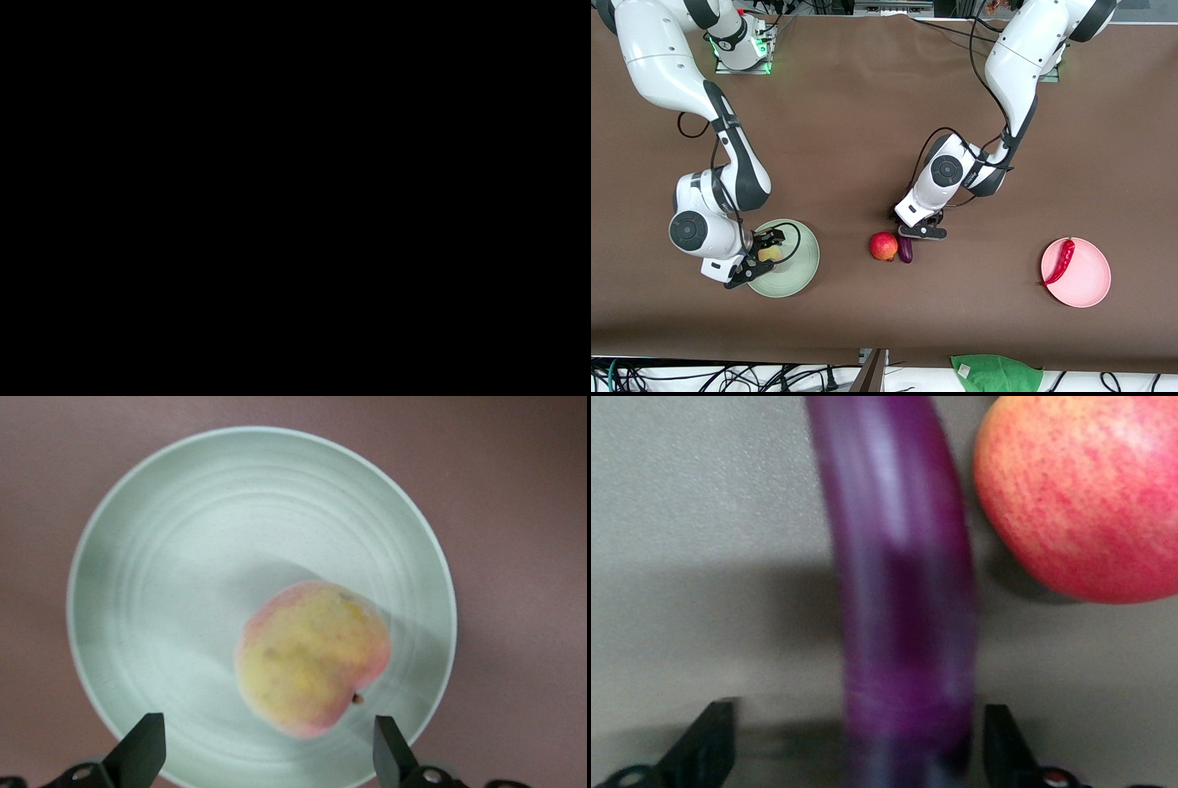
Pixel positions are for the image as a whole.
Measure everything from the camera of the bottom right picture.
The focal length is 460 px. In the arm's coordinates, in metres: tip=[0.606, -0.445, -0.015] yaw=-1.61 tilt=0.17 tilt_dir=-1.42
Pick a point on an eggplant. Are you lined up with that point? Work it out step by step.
Eggplant: at (892, 574)
Spot straight below the gripper: (859, 716)
Error right in the picture: about 0.004 m
Error up in the picture: about 0.057 m
Picture right, in the arm's axes = (cos(yaw), sin(yaw)) = (cos(-1.61), sin(-1.61)) = (-0.039, -0.999)
Picture up, in the arm's axes = (-sin(yaw), cos(yaw)) = (0.999, -0.039)
Move = error right * picture right + error up * picture up = 0.004 * (-0.039, -0.999) + 0.057 * (0.999, -0.039) = (0.057, -0.006) m
Goal = tip + move = (0.606, -0.445) + (0.057, -0.006) = (0.663, -0.451) m
Length of the move = sqrt(0.057^2 + (-0.006)^2) = 0.057 m
Lined up (within 0.02 m)? 0.057 >= 0.02, so no
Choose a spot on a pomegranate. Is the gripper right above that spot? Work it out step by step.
Pomegranate: at (1123, 448)
Spot straight below the gripper: (859, 716)
Error right in the picture: about 0.050 m
Error up in the picture: about 0.085 m
Picture right, in the arm's axes = (cos(yaw), sin(yaw)) = (cos(-1.61), sin(-1.61)) = (-0.039, -0.999)
Picture up, in the arm's axes = (-sin(yaw), cos(yaw)) = (0.999, -0.039)
Move = error right * picture right + error up * picture up = 0.050 * (-0.039, -0.999) + 0.085 * (0.999, -0.039) = (0.083, -0.053) m
Goal = tip + move = (0.606, -0.445) + (0.083, -0.053) = (0.689, -0.498) m
Length of the move = sqrt(0.083^2 + (-0.053)^2) = 0.098 m
Lined up (within 0.02 m)? 0.098 >= 0.02, so no
